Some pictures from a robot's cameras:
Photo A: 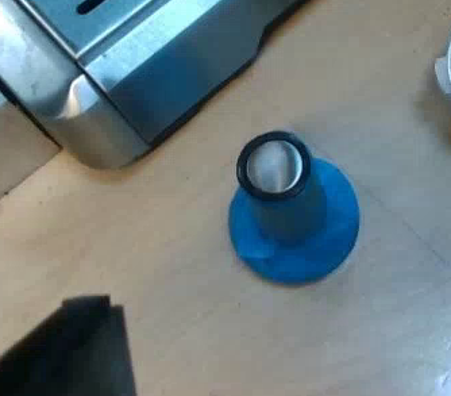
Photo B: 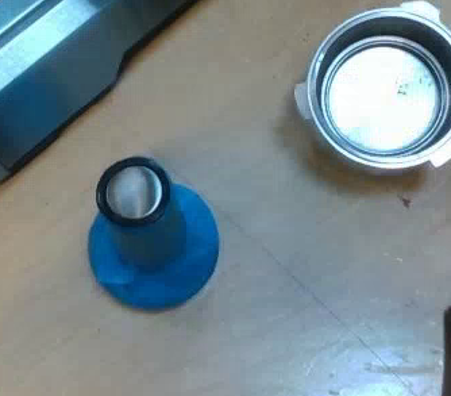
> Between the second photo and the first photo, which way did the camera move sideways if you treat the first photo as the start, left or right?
right
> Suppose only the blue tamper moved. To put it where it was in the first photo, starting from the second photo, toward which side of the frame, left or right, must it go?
right
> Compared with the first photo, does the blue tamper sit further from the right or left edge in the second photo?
right
